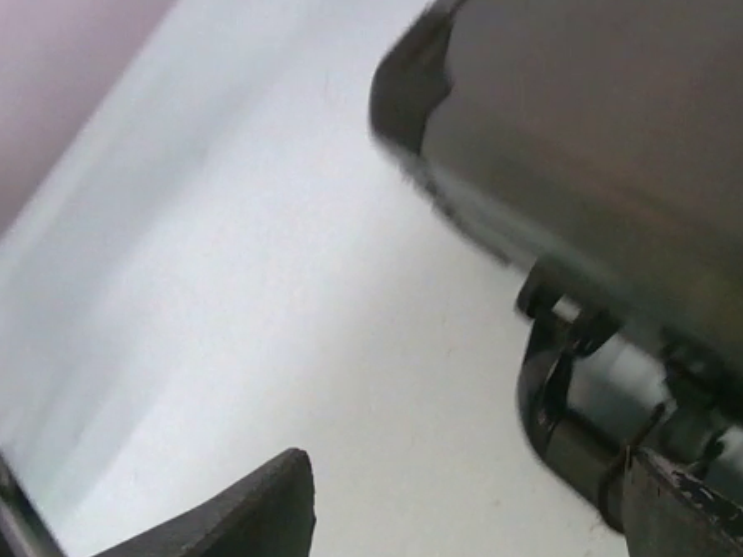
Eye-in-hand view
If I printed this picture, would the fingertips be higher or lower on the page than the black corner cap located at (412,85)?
lower

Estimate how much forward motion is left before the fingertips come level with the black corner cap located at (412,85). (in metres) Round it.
0.16 m

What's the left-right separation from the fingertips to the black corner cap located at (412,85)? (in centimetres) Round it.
left 2 cm

